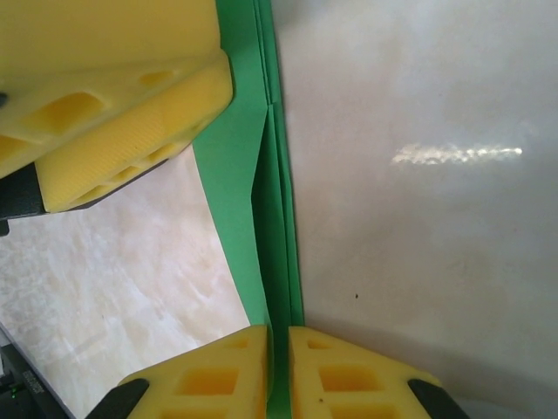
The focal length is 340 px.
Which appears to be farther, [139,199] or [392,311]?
[139,199]

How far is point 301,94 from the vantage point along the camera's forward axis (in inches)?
3.24

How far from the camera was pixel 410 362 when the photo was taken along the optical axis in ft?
0.240

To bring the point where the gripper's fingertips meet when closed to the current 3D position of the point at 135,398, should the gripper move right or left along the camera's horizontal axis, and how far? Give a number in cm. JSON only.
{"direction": "left", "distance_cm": 2.5}

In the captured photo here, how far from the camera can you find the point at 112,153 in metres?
0.077

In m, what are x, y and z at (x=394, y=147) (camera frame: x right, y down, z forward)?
(0.023, -0.013, 0.069)

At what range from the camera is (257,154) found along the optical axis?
0.087 meters

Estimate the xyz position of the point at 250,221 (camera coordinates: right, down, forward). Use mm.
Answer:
(-8, 2, 94)

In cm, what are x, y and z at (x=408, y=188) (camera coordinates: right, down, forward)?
(2.6, -0.5, 6.9)

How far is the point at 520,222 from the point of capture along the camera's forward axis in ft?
0.188

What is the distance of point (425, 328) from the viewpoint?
70 millimetres

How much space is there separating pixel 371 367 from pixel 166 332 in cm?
9.7

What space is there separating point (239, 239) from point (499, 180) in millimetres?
64

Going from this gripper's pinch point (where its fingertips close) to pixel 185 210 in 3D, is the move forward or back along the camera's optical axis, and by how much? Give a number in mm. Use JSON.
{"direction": "forward", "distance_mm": 26}

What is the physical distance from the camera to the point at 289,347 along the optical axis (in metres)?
0.083

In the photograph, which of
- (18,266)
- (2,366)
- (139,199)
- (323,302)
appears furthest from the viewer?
(2,366)

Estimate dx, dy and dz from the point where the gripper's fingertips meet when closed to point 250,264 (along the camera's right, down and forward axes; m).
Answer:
(-0.009, -0.021, 0.003)

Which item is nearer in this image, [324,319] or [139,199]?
[324,319]

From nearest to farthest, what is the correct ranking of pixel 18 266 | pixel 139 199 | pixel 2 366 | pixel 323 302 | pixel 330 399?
pixel 330 399 → pixel 323 302 → pixel 139 199 → pixel 18 266 → pixel 2 366

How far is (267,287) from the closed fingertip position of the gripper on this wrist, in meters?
0.016

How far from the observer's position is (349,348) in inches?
2.98

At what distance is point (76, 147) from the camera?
0.077 metres

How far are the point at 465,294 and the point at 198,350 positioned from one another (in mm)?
56

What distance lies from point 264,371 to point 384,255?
0.036m

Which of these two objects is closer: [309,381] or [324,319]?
[309,381]

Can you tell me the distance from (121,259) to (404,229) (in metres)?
0.132

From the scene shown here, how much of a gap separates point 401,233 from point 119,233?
12.8 centimetres
